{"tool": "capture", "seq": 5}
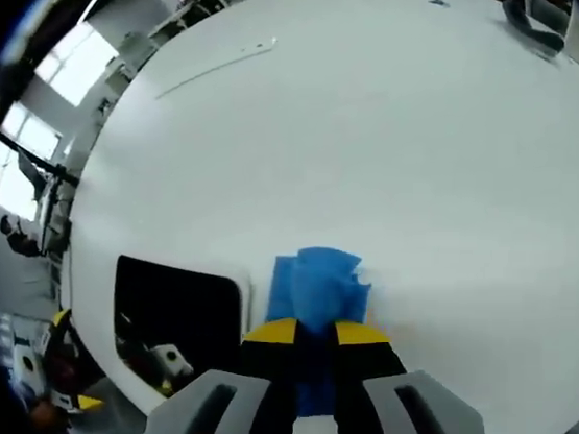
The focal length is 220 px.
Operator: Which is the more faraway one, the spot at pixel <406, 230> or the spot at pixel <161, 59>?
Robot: spot at pixel <161, 59>
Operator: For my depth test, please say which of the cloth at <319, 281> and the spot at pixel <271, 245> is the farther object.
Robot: spot at pixel <271, 245>
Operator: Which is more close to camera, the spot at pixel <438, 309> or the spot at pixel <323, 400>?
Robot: spot at pixel <323, 400>
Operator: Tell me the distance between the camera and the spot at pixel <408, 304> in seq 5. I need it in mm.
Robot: 127
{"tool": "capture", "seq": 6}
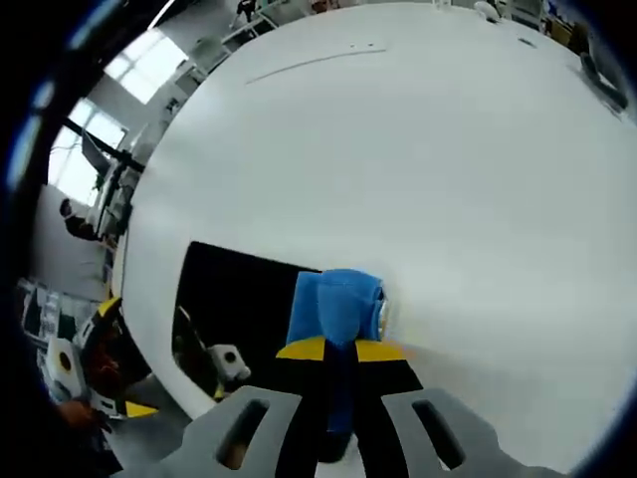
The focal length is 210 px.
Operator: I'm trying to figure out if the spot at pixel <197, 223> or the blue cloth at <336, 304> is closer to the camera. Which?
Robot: blue cloth at <336, 304>
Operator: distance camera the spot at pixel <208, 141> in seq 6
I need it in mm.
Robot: 290
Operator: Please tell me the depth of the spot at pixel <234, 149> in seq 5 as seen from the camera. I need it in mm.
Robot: 223
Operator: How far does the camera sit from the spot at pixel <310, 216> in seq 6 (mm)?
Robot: 170
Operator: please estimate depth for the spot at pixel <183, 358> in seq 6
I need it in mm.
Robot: 175
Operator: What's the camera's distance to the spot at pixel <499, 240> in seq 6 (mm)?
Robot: 114
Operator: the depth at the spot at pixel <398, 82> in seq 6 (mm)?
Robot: 185
